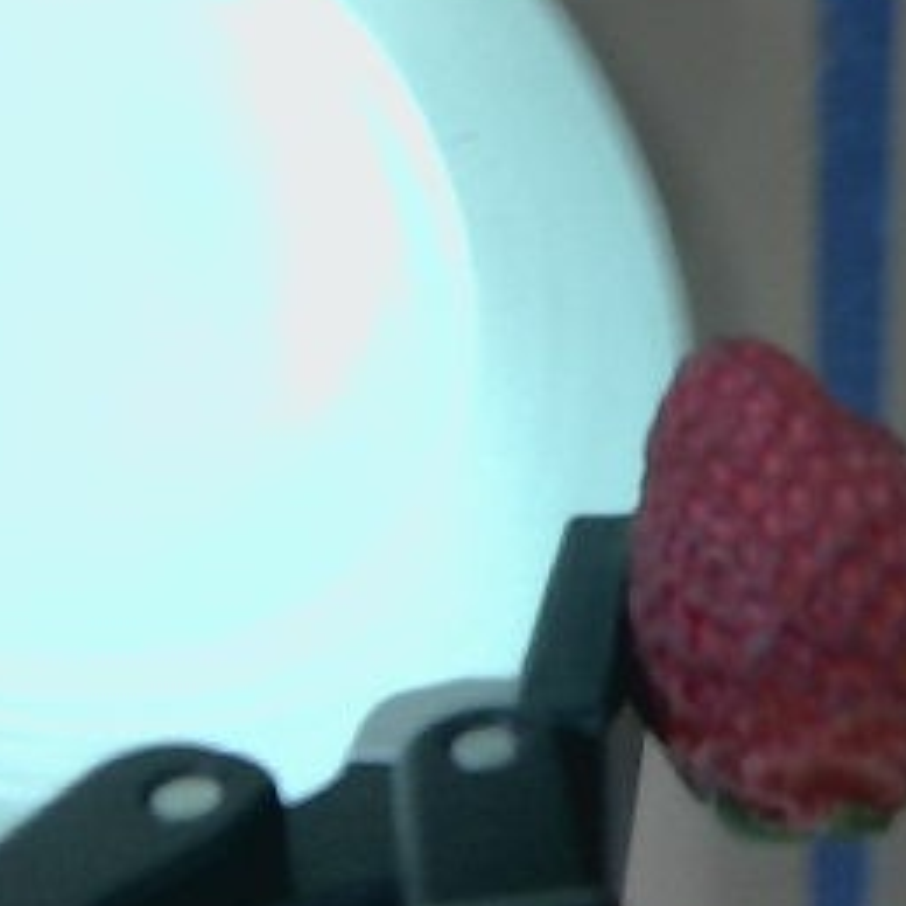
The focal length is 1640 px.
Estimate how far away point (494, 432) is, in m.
0.209
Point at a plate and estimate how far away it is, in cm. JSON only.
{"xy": [106, 306], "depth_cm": 21.3}
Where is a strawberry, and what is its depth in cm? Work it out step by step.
Position in the image: (806, 568)
Opposite edges: (723, 806), (851, 414)
Size in pixels = √((851 − 723)² + (806 − 414)²) = 412 px
Physical size ≈ 3.2 cm
Depth = focal length × physical size / size in pixels = 1640 × 3.2 / 412 = 12.7 cm
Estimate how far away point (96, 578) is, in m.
0.235
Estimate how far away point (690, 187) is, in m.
0.205
